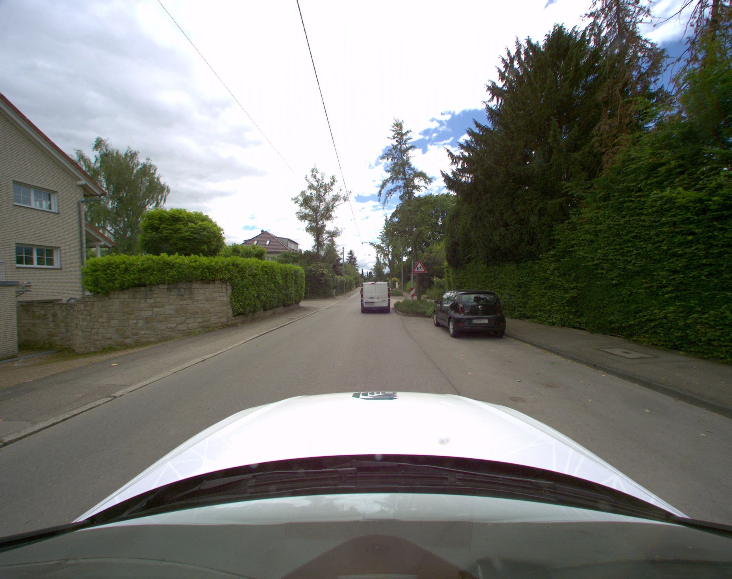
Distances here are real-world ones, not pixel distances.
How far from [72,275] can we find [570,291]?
81.6ft

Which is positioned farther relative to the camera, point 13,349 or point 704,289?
point 13,349

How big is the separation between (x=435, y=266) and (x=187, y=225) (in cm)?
3133

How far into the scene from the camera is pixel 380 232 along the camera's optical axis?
42.6 metres

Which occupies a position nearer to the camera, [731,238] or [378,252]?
[731,238]

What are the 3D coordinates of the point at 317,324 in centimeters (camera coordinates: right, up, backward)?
(-239, -161, -1229)

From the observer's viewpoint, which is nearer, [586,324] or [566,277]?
[586,324]

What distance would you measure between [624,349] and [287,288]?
16573 mm

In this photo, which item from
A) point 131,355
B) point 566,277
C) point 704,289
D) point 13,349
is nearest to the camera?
point 704,289

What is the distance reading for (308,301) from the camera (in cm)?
3145

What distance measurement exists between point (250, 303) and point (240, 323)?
1.02m

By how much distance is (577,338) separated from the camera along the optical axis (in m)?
7.06

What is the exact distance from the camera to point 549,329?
28.0ft

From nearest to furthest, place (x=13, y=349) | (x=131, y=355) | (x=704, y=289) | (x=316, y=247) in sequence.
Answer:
1. (x=704, y=289)
2. (x=131, y=355)
3. (x=13, y=349)
4. (x=316, y=247)

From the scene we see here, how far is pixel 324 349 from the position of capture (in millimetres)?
6953

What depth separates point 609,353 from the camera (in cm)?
569

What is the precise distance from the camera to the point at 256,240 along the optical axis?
45941 millimetres

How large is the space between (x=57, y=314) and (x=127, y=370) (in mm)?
12825

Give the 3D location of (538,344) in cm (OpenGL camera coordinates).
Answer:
(427, -143, -701)

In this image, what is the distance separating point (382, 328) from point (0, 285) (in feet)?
51.8

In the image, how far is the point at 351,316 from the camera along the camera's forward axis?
15.1 meters

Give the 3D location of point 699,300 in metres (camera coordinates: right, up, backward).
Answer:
(5.98, -0.23, -4.99)

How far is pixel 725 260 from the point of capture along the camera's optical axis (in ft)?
15.0
